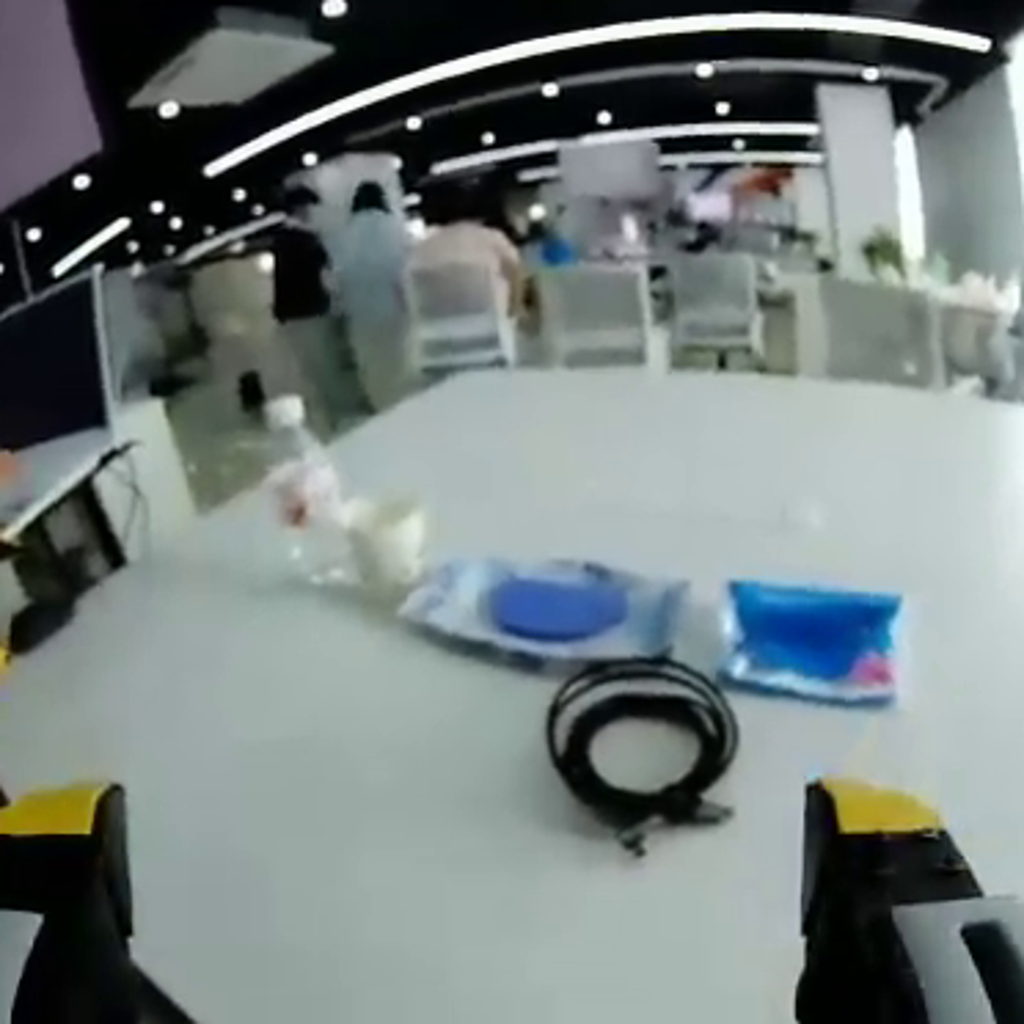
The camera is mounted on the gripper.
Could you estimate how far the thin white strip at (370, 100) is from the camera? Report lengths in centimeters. Close to 368.2 centimeters.
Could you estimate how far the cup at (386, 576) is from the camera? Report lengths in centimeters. Close to 48.2 centimeters.
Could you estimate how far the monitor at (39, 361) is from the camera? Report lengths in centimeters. Close to 65.6 centimeters.
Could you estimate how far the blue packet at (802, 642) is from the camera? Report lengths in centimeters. Close to 34.2 centimeters.
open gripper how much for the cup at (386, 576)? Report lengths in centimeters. Around 5.8 centimeters, I'd say.
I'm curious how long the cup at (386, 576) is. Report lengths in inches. I make the cup at (386, 576) about 3.3 inches.
